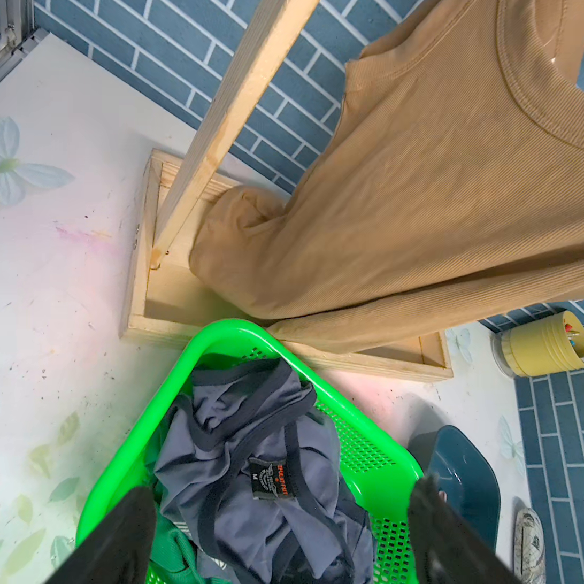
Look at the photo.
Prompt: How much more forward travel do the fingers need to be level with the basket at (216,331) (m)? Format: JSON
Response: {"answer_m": 0.263}

